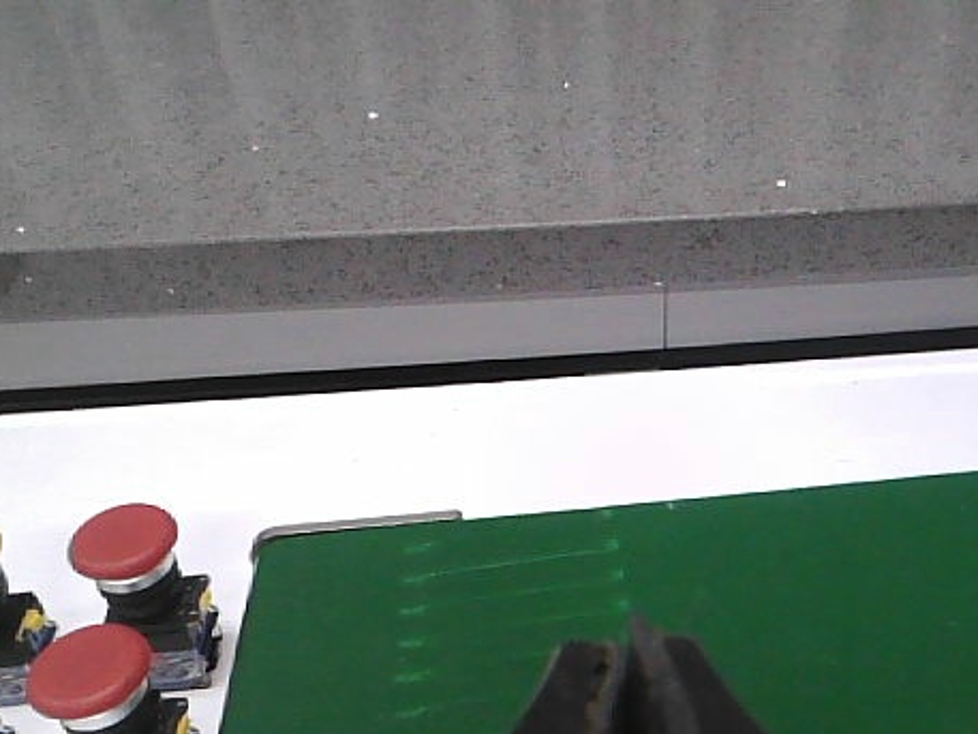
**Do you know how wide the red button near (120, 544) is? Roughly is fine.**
0.04 m.

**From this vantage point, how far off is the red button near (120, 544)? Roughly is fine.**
0.39 m.

